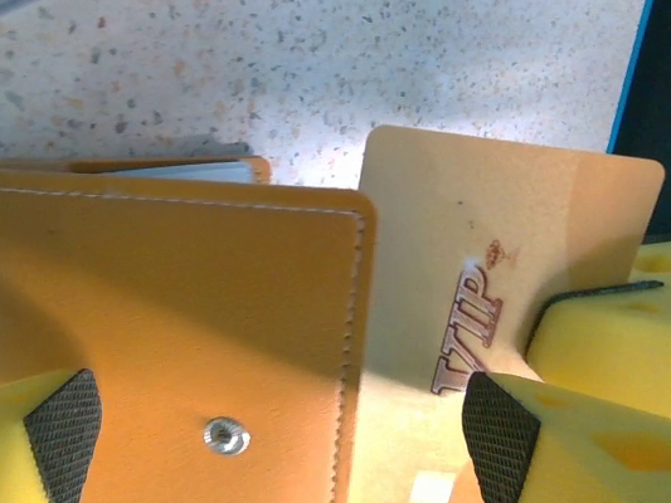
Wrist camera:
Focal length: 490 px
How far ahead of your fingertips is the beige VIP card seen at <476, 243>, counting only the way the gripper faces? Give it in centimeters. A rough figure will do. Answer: Roughly 1 cm.
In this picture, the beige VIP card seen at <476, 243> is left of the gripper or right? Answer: Should be right.
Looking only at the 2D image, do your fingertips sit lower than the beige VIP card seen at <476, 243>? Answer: Yes.
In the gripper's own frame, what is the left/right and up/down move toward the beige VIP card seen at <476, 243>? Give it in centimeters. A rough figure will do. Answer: You'd move 3 cm to the right and 3 cm up.
